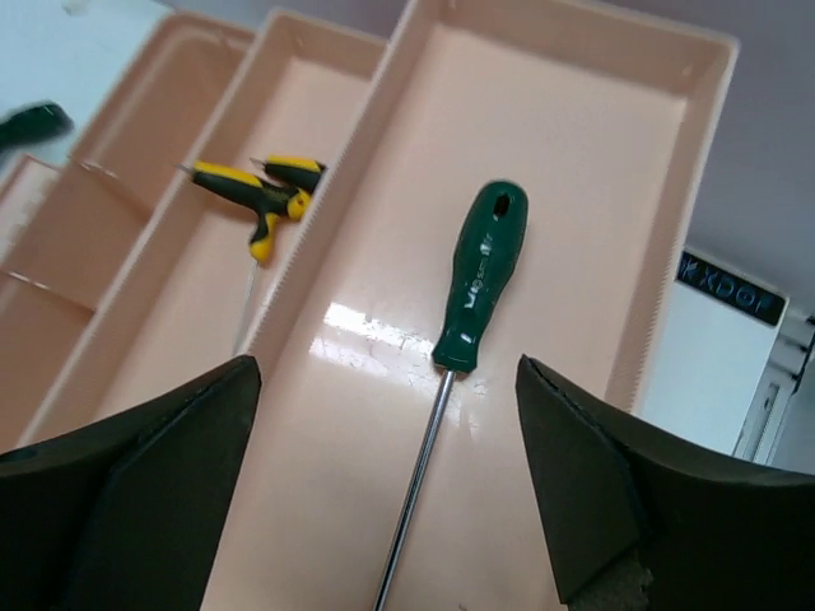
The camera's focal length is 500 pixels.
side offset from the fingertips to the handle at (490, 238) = right by 1.7 in
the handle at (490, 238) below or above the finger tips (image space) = above
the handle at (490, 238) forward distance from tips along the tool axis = 3.6 in
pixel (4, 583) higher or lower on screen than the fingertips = lower
